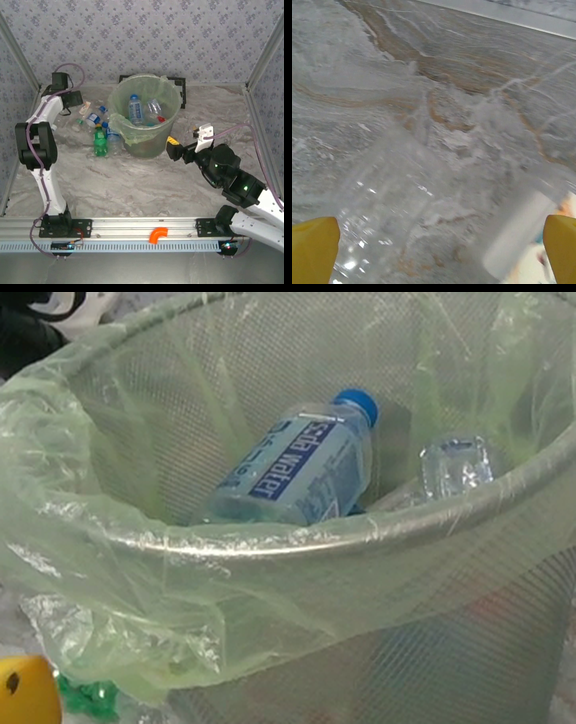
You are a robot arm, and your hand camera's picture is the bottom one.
The gripper needs to line up with the blue-capped bottle located at x=298, y=462; what side-to-side move does that take?
Options: left by 30 mm | right by 30 mm
left by 30 mm
In order to align with the pale green bag liner located at x=83, y=542, should the arm translate left or right?
Options: right | left
left
What is the forward (approach-axis) distance from the jaw tips to the pale green bag liner located at x=83, y=542?
Options: 94 mm | 179 mm
94 mm
Along the direction of approach, how far does the blue-capped bottle located at x=298, y=462 lie ahead of the tips?
Options: 372 mm | 224 mm
224 mm
